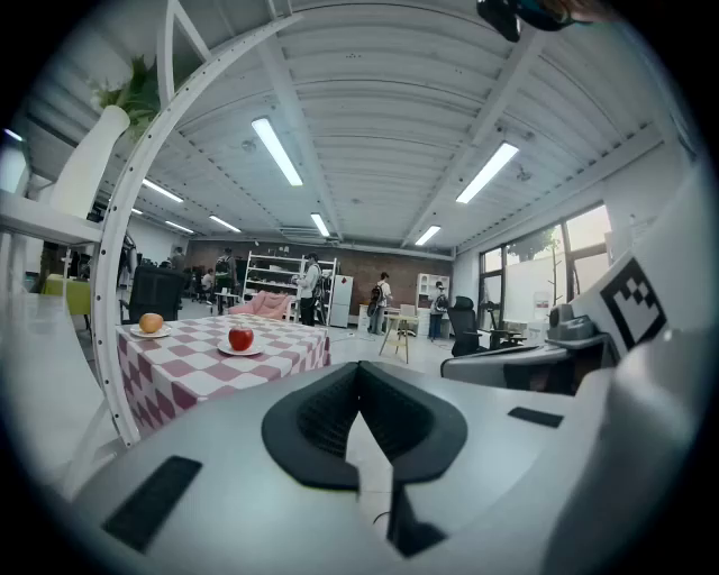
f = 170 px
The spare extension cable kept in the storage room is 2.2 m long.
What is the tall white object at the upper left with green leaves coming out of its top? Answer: It is a white vase holding flowers and greenery.
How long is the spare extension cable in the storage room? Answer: 2.2 m long
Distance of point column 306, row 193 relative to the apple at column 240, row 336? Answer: Just about 3.40 meters.
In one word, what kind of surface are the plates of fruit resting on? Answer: Table
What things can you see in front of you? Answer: I can see fruit on white plates, a checkered tablecloth, office chairs, a white vase with flowers, shelves and several people.
